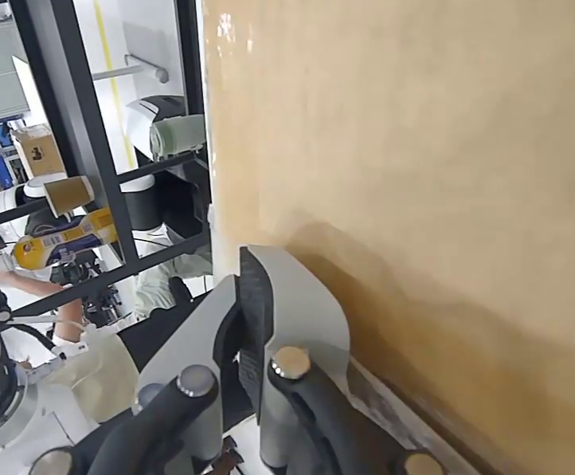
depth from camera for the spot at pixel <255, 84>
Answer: 4 inches
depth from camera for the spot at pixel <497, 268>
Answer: 3 inches
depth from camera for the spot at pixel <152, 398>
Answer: 3 inches
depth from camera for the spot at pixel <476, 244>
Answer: 3 inches
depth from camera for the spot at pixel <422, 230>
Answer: 3 inches
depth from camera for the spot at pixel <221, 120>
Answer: 5 inches
